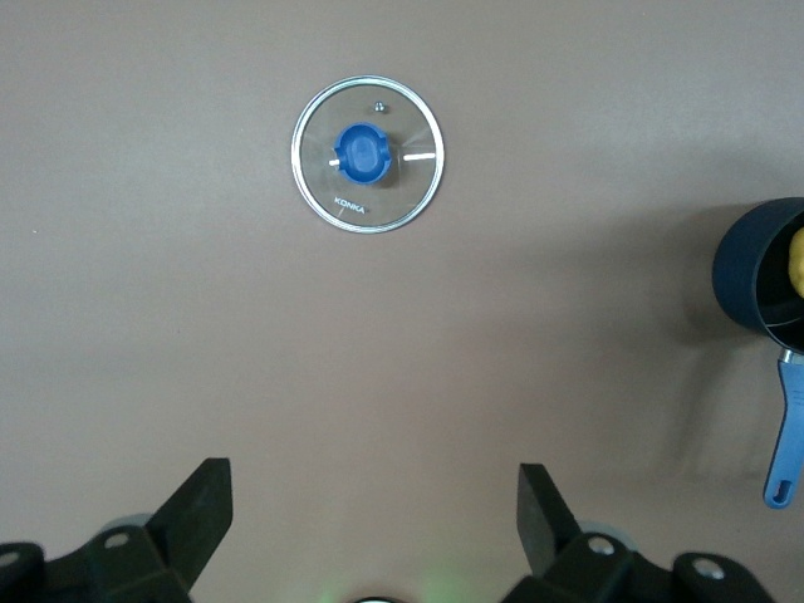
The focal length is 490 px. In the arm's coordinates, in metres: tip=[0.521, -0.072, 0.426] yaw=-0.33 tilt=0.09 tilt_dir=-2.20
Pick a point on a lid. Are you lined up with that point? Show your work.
Lid: at (367, 153)
Going straight down, the gripper lands at: (407, 296)
Gap right in the picture: about -0.038 m
Gap up in the picture: about 0.159 m
Picture right, in the arm's axes = (cos(yaw), sin(yaw)) = (cos(-0.33), sin(-0.33)) = (0.946, -0.324)
Picture up, in the arm's axes = (-sin(yaw), cos(yaw)) = (0.324, 0.946)
Move = gap right * picture right + gap up * picture up = -0.038 * (0.946, -0.324) + 0.159 * (0.324, 0.946) = (0.016, 0.163) m
New position = tip + move = (0.521, -0.072) + (0.016, 0.163) = (0.537, 0.091) m
Length of the move = sqrt(0.016^2 + 0.163^2) = 0.164 m
Lined up (within 0.02 m)? 0.164 >= 0.02, so no
